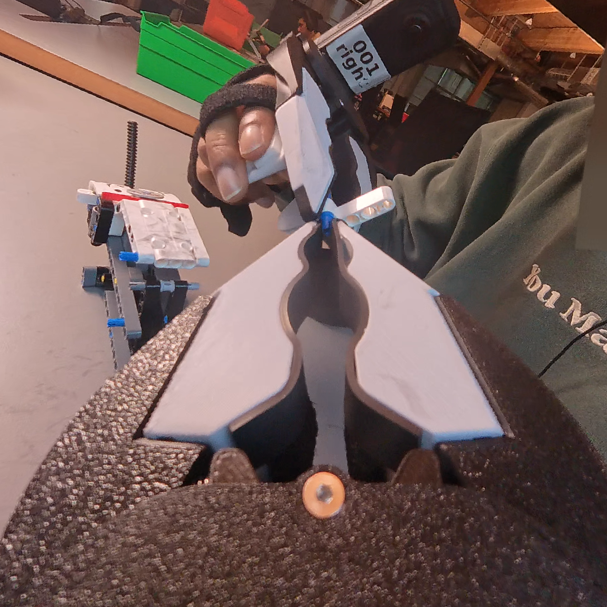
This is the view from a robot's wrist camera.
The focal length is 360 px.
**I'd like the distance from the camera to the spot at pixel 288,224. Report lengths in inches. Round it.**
8 inches

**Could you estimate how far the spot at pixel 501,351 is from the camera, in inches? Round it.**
3 inches

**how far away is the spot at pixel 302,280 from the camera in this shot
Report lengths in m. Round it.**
0.10 metres

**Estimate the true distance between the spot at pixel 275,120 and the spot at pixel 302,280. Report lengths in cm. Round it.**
11 centimetres

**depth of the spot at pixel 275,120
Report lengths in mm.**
178 millimetres

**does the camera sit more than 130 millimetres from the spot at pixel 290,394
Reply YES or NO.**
NO

